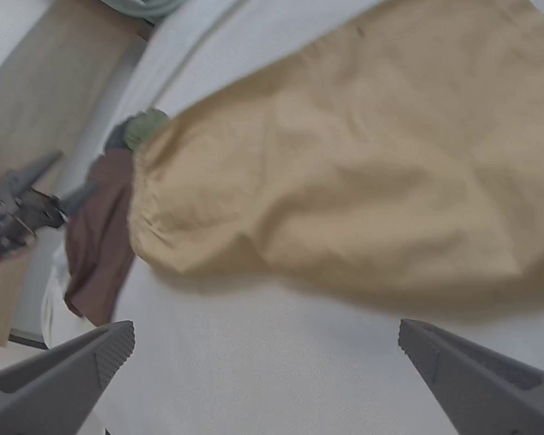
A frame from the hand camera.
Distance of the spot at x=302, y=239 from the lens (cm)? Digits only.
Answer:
19.1
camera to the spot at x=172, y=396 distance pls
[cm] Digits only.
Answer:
25.8
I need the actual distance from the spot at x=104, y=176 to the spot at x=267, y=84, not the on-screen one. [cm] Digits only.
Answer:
42.4
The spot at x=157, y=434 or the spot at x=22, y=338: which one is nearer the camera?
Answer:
spot at x=157, y=434
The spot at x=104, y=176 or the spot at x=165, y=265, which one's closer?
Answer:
spot at x=165, y=265
